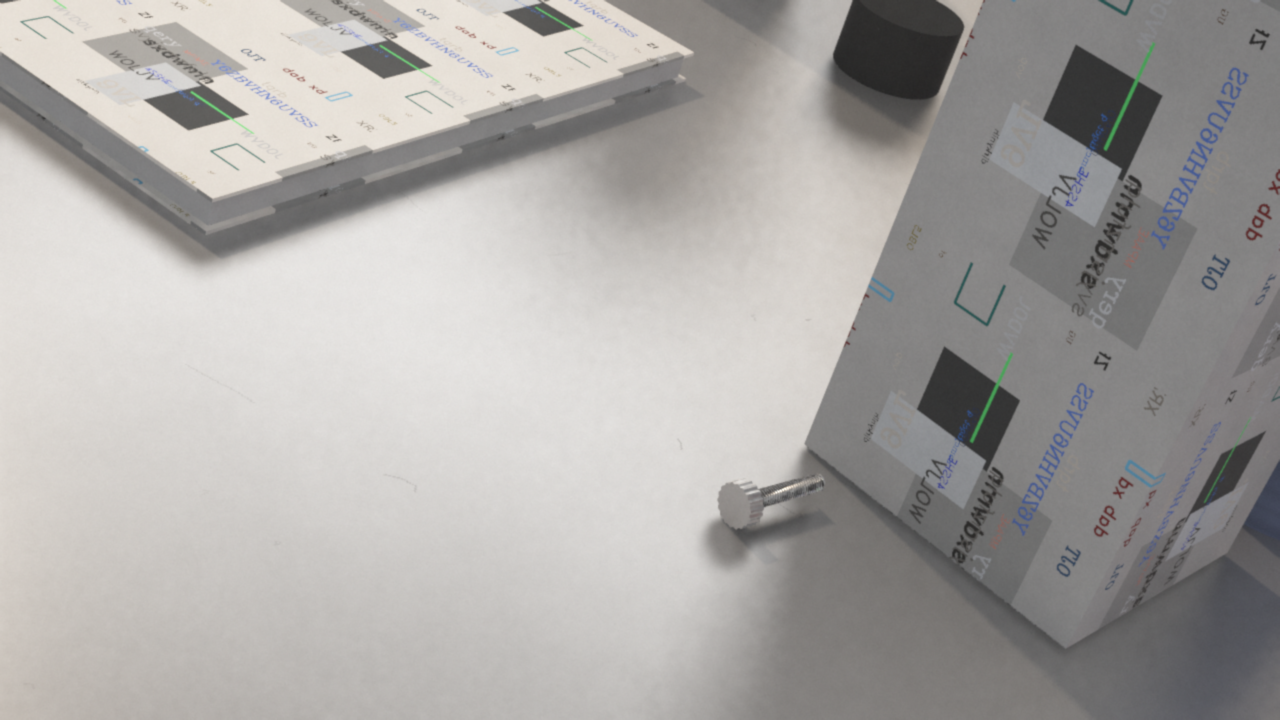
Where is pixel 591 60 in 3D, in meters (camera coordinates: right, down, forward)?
(-0.013, -0.082, 0.547)

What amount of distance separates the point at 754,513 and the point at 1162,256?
0.093 meters

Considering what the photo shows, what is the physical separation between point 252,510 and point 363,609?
1.20 inches

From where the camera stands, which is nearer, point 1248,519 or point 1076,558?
point 1076,558

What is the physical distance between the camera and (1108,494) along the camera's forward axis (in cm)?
38.2

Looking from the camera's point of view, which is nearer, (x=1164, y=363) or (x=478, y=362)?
(x=1164, y=363)

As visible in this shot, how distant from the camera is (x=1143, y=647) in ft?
1.331

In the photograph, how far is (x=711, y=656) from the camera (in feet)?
1.195

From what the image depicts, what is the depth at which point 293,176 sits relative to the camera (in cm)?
44.9

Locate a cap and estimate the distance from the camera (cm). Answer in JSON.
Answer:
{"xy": [899, 45], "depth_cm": 60.4}

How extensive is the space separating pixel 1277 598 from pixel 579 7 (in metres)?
0.260

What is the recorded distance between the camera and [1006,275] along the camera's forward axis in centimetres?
38.7

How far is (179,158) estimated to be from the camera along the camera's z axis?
1.443ft

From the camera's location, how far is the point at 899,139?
58.6cm

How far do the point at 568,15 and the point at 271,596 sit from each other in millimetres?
267

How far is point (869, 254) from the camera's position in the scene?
0.518 meters

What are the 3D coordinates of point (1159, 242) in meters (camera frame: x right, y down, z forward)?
(0.094, -0.021, 0.363)

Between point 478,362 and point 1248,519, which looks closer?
point 478,362
